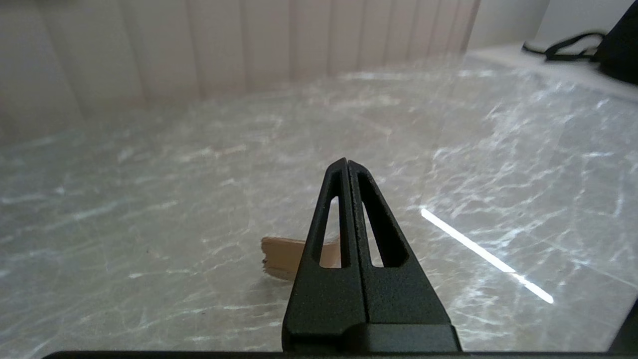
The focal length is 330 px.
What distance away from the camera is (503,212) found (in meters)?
0.300

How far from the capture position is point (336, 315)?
69 millimetres

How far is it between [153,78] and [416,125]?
0.358m

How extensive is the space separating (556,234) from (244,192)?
0.280 meters

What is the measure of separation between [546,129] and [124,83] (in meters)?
0.578

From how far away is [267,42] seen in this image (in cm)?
49.5

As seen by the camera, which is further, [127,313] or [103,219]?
[103,219]

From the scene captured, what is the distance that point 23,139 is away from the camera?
352 mm

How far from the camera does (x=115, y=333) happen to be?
18.6 centimetres

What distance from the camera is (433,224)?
11.06 inches

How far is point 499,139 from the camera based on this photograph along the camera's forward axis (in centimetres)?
42.5

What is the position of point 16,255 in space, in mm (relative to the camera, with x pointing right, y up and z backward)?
(-214, -49, -226)

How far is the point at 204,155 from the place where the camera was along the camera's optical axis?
35.1 cm

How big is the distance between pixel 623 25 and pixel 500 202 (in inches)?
27.78

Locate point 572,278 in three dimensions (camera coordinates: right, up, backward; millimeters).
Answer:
(191, -71, -241)

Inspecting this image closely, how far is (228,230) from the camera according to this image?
26.1 cm

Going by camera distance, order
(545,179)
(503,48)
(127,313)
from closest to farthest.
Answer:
1. (127,313)
2. (545,179)
3. (503,48)

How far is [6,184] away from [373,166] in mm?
347

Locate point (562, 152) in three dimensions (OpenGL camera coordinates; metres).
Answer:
(0.307, 0.041, -0.404)

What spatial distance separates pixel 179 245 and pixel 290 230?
0.086 metres

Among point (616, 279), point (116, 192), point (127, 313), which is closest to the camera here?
point (127, 313)

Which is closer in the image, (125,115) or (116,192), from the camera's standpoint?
(116,192)

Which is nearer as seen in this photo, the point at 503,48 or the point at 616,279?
the point at 616,279
